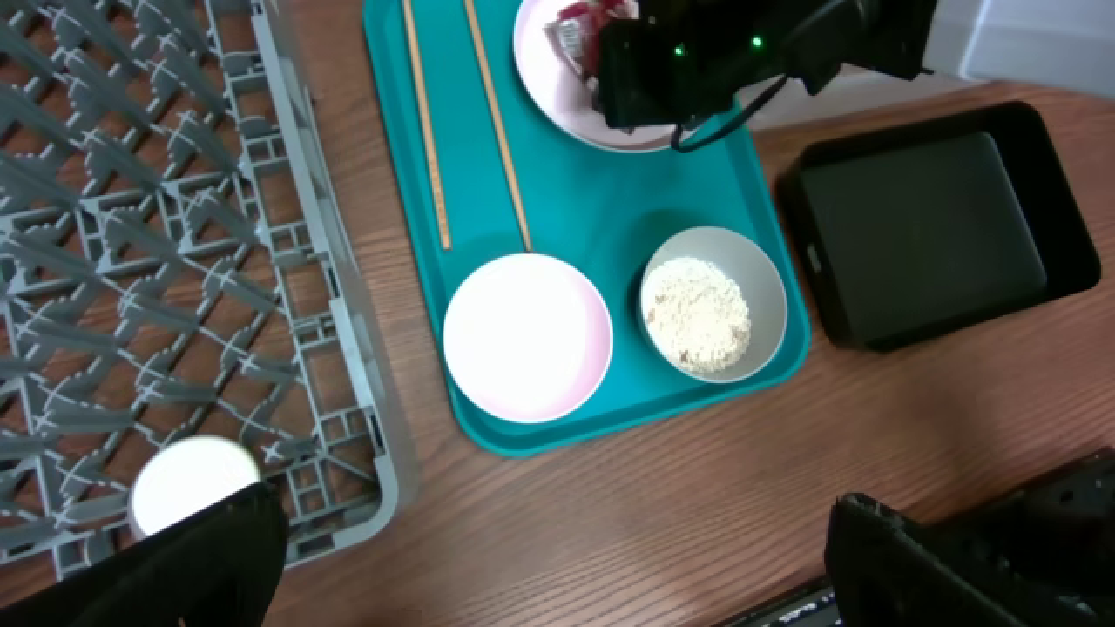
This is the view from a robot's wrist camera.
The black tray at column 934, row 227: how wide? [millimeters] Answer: That'd be about 193 millimeters.
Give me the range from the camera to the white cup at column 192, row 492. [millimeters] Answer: The white cup at column 192, row 492 sits about 288 millimeters away.
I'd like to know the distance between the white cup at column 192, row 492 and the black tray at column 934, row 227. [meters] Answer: ~0.622 meters
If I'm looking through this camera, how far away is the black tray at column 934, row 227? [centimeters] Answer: Maybe 53.3 centimeters.
